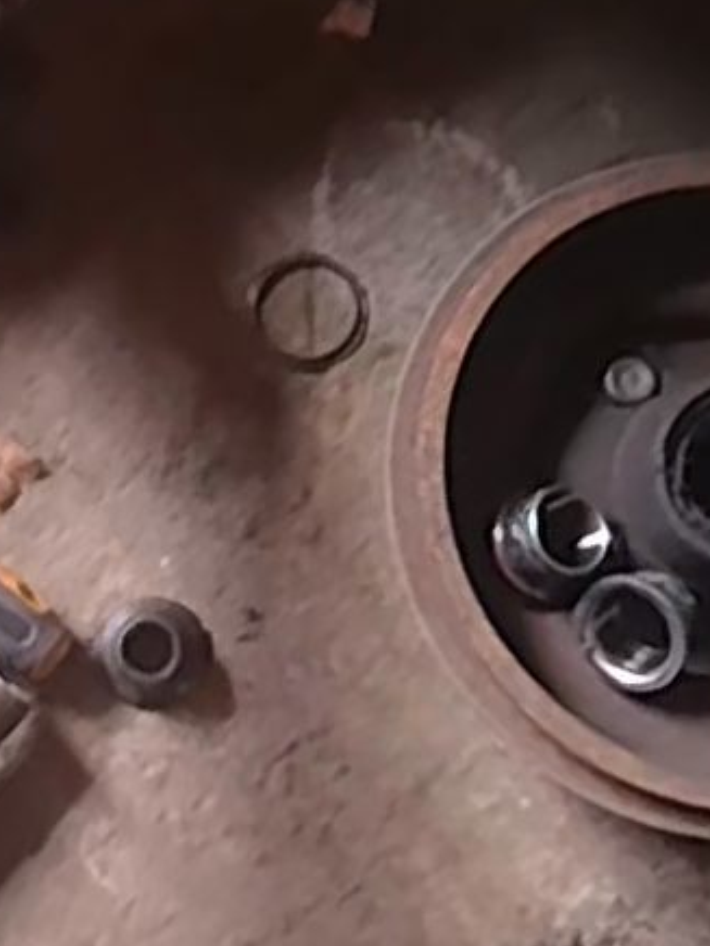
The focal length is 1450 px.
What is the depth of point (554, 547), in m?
0.498
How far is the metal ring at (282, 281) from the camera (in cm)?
59.4
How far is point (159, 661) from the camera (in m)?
0.538
